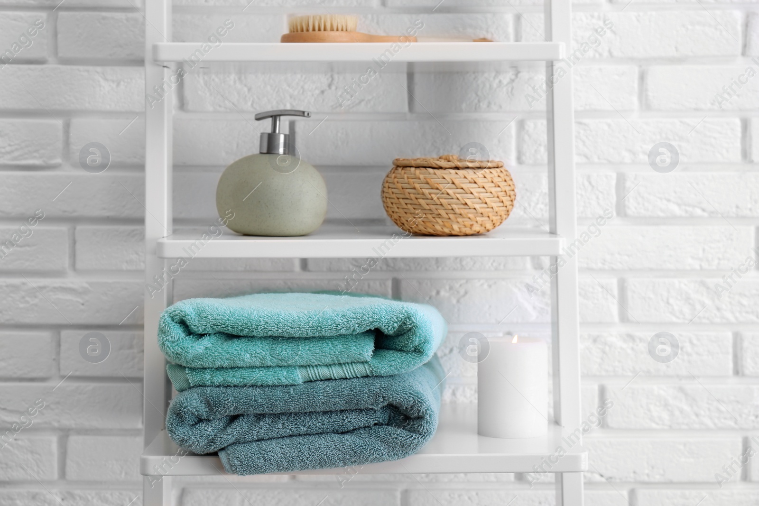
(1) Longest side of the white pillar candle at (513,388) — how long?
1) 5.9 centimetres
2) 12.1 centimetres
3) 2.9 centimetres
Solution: 2) 12.1 centimetres
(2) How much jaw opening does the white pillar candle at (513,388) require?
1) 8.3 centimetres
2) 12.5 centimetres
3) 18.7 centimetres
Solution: 1) 8.3 centimetres
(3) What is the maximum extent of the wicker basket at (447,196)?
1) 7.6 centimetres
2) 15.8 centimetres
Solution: 2) 15.8 centimetres
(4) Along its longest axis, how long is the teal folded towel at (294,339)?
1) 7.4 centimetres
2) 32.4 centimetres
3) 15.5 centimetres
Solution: 2) 32.4 centimetres
